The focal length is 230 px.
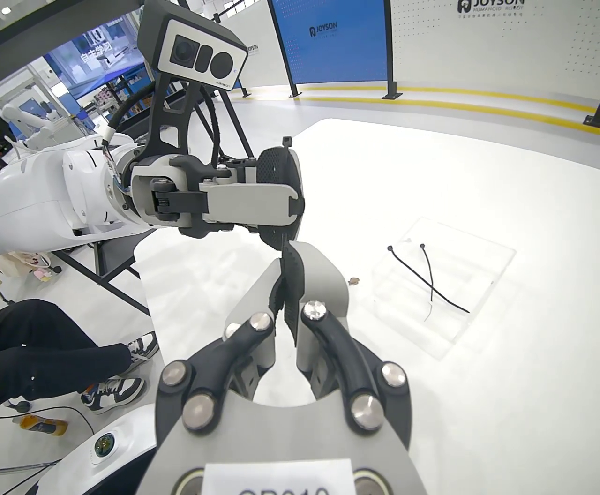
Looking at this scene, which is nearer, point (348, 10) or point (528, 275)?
point (528, 275)

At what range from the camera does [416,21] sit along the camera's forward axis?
1.268 metres

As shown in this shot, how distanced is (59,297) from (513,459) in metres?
2.084

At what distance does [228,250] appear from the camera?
374 millimetres

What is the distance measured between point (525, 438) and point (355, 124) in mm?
565

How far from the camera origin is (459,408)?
0.171m

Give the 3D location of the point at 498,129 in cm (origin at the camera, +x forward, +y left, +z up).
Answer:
(119.3, -117.0, 65.9)

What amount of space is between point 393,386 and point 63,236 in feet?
1.011

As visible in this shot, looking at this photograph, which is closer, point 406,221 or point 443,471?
point 443,471

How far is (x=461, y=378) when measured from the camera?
18.3cm

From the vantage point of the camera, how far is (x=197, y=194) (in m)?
0.129

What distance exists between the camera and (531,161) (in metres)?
0.304

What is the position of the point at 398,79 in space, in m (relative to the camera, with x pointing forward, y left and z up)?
(1.601, -0.783, 1.221)

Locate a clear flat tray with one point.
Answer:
(468, 264)

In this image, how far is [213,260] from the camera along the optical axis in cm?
37.0

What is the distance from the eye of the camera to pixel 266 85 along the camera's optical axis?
8.685 ft

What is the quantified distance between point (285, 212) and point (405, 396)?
0.296 ft

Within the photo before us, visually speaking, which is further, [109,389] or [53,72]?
[53,72]
